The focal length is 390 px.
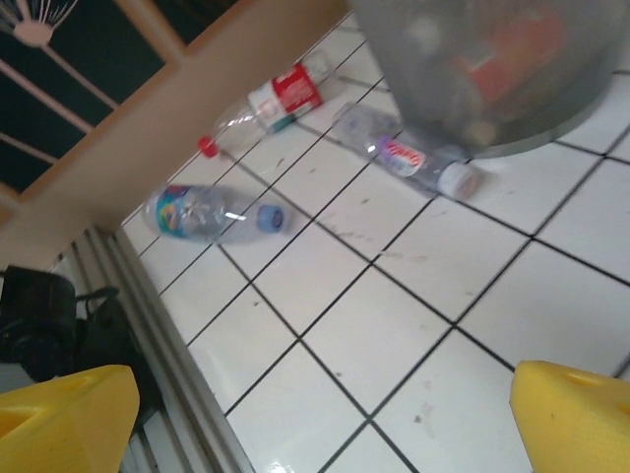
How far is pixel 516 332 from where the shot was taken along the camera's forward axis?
28.9 cm

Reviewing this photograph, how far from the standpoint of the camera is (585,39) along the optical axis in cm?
29.8

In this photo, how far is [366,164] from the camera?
0.459m

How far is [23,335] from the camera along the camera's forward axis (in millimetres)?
339

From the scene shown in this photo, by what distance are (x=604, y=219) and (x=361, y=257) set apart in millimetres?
204

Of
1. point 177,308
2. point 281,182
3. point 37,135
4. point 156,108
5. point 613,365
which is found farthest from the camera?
point 156,108

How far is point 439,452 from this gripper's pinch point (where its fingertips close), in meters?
0.225

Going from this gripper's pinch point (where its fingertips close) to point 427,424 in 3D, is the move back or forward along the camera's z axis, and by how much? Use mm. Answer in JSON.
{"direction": "forward", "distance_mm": 188}

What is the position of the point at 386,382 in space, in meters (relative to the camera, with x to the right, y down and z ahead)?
(0.057, 0.114, 0.310)

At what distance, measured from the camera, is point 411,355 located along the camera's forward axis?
1.030 feet

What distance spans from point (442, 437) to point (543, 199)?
0.708ft

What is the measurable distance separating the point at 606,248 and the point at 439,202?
0.141 metres

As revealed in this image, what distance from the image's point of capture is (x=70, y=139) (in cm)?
59.8

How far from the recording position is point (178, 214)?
0.456m

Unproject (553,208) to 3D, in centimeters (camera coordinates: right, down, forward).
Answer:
(20.4, -2.7, 32.9)

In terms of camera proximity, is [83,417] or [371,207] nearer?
[83,417]

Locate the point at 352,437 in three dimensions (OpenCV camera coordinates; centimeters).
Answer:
(3.0, 15.2, 29.9)

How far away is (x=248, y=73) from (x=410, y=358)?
1.971ft

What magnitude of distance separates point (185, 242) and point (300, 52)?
424 millimetres

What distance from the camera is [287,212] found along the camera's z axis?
471 millimetres

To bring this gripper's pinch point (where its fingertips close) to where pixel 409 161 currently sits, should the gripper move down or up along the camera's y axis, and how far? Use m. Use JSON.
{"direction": "up", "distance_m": 0.109}

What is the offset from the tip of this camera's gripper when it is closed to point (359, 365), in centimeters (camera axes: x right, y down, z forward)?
(3.6, 7.1, 23.5)

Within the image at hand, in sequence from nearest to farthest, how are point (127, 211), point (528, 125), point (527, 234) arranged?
point (527, 234) < point (528, 125) < point (127, 211)

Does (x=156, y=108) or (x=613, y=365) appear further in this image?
(x=156, y=108)

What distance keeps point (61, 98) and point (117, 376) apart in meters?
0.632

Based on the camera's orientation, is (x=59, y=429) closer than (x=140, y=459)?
Yes

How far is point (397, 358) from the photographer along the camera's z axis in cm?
31.8
